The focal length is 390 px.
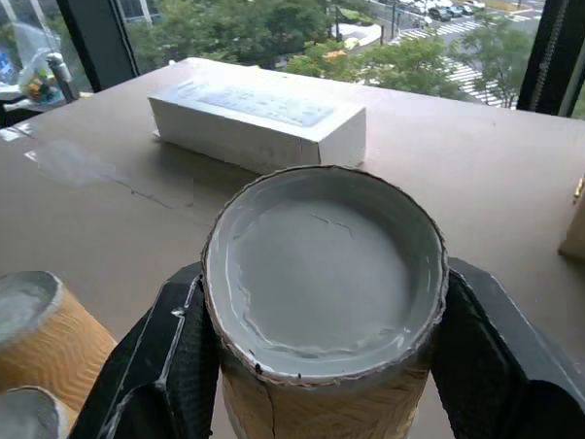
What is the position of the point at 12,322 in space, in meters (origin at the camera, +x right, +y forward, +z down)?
(-0.133, 0.175, 0.049)

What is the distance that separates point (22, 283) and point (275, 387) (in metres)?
0.188

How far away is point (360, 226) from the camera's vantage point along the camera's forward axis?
0.087m

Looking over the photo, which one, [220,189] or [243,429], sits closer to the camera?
[243,429]

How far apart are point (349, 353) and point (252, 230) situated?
0.111 ft

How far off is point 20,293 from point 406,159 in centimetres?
34.1

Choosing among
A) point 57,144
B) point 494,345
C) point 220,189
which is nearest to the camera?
point 494,345

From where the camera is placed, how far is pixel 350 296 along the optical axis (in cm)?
7.7

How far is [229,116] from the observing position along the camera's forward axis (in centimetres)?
39.8

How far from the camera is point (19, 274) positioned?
199 millimetres

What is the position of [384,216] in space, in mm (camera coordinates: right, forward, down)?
(21, 87, -1)

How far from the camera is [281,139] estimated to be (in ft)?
1.179

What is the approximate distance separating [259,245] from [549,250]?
0.897 feet

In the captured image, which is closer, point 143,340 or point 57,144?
point 143,340

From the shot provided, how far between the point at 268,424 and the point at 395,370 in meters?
0.030

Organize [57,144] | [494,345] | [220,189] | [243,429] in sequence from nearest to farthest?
[494,345]
[243,429]
[220,189]
[57,144]

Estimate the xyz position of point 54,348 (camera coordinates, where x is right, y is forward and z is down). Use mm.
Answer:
(-112, 175, 61)

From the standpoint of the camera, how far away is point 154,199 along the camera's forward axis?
1.301ft

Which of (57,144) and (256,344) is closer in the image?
(256,344)

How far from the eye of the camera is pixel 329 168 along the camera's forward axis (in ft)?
0.305

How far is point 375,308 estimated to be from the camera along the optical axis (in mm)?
76

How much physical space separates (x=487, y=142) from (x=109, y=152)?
0.454 meters

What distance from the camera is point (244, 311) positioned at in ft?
0.248
